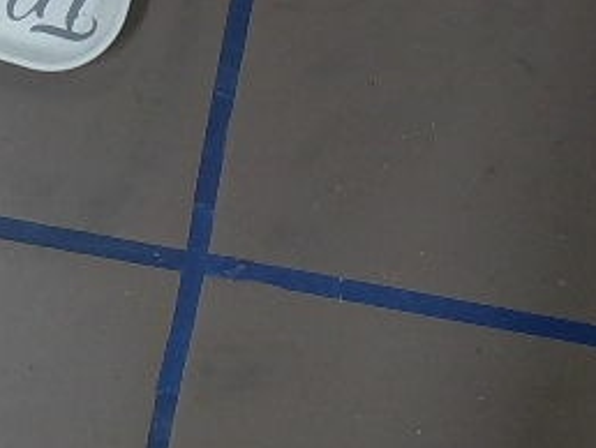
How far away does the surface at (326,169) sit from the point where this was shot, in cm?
48.4cm
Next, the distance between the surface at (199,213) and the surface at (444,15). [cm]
13.9cm
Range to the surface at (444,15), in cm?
47.8cm
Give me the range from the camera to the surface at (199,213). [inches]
19.0in
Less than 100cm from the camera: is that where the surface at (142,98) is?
Yes
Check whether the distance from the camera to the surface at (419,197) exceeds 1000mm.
No
